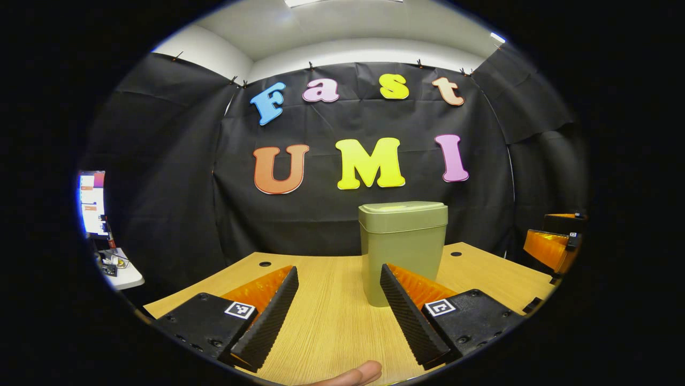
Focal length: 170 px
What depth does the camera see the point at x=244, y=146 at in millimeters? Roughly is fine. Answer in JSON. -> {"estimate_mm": 779}
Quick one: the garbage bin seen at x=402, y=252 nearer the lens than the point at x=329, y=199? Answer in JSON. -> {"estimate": true}
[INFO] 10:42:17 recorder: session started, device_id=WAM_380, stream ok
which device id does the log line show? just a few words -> WAM_380
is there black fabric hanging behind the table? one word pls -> Yes
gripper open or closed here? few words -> It's open.
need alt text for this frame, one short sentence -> Fisheye view of a two-jaw gripper over a wooden table with a green bin and colorful letters on a black curtain.
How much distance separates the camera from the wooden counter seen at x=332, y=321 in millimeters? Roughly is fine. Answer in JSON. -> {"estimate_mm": 273}
